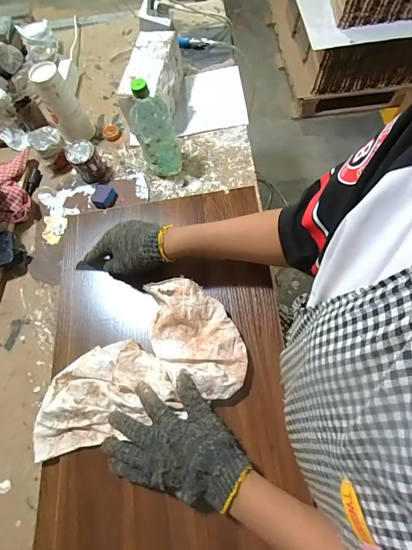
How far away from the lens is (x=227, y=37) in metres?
0.95

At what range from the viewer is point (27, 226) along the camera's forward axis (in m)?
0.77

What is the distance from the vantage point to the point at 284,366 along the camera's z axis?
15.60 inches

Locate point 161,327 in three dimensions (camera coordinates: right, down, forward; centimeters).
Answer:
(-6.1, 7.2, 45.1)

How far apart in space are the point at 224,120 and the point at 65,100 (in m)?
0.37

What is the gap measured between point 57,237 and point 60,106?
0.990ft

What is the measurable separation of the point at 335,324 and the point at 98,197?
0.62 metres

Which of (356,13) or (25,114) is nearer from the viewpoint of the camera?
(25,114)

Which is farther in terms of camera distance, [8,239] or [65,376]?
[8,239]

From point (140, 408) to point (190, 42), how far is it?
973mm

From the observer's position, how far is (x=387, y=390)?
204 millimetres

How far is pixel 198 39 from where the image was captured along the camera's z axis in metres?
0.92

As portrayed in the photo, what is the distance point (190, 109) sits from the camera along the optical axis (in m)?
0.83

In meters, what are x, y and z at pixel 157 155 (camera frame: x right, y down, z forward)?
(-0.105, -0.259, 0.707)

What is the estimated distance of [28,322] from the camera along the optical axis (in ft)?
2.16

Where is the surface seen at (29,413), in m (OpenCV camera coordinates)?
(-0.320, 0.250, 0.591)

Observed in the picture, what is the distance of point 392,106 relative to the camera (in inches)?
75.91

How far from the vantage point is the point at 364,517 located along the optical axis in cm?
23.7

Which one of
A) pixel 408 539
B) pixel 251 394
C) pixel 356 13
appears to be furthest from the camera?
pixel 356 13

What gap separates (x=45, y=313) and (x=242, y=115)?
2.068ft

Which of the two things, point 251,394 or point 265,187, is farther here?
point 265,187

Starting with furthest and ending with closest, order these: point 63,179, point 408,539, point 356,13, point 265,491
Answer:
point 356,13, point 63,179, point 265,491, point 408,539

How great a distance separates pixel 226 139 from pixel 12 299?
59.2 centimetres
